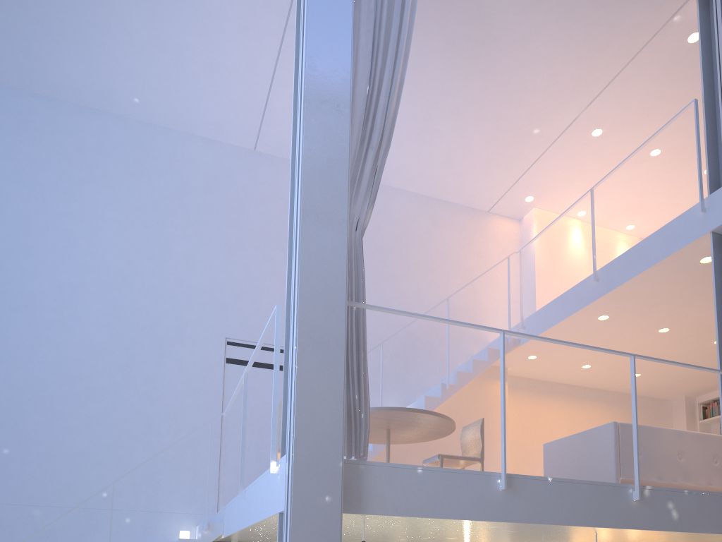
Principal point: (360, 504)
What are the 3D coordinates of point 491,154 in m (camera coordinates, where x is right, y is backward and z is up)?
(0.83, -3.71, 2.24)

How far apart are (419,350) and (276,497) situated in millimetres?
2509

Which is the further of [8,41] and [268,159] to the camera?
[268,159]

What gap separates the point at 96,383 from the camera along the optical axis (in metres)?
3.24

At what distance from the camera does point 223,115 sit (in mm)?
3436

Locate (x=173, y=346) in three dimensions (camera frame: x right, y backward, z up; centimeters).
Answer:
(-110, -341, 92)

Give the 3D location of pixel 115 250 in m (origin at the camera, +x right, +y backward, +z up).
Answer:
(-1.42, -3.35, 1.47)

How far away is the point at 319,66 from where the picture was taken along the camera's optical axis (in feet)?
5.83

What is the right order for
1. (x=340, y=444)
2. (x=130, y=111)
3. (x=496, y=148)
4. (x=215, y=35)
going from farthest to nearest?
(x=496, y=148), (x=130, y=111), (x=215, y=35), (x=340, y=444)

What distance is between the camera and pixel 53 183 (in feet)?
10.7

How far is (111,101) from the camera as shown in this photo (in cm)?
335

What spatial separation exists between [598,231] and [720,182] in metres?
1.99

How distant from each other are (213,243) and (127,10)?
111cm

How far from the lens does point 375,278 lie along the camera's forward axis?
3.91 meters

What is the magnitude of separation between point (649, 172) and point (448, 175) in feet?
4.34

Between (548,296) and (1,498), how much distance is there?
147 inches

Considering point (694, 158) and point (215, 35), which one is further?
point (694, 158)

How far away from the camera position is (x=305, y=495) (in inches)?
63.6

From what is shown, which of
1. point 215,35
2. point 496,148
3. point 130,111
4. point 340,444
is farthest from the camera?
point 496,148

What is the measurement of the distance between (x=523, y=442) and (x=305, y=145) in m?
3.00

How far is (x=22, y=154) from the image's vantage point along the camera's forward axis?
324cm

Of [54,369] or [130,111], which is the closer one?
[54,369]

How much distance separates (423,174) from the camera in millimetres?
3910
